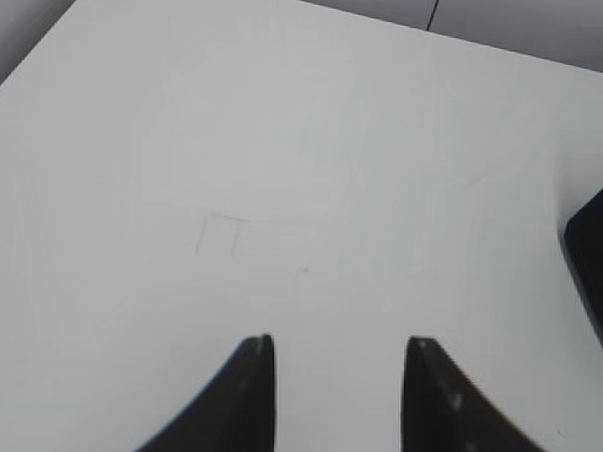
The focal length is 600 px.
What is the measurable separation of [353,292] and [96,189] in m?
0.19

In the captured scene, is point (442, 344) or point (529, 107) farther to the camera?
point (529, 107)

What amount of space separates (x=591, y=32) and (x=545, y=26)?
49 mm

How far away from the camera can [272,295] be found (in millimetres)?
377

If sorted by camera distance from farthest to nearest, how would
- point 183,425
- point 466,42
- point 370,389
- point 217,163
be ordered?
point 466,42 > point 217,163 > point 370,389 > point 183,425

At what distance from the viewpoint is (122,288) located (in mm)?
368

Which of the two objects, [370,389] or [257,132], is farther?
[257,132]

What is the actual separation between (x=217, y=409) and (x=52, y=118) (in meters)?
0.42

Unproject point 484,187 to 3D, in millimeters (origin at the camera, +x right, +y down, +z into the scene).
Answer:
(145, -31, 472)

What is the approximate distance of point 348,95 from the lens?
0.53 meters

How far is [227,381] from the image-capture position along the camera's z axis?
97mm

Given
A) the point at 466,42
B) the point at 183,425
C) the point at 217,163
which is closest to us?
the point at 183,425

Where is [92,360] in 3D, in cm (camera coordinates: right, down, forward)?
(-11.3, 7.3, 33.5)

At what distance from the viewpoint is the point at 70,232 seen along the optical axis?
392mm

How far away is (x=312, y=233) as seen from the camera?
1.365 ft

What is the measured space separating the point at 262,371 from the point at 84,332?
27.2 centimetres

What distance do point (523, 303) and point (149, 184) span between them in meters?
0.27

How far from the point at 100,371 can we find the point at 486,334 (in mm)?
229

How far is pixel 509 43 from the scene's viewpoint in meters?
0.67

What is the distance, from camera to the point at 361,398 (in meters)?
0.34

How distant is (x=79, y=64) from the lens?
511mm

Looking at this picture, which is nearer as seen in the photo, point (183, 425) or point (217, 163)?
point (183, 425)

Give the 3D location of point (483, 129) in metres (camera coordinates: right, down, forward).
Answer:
(0.160, -0.085, 0.523)
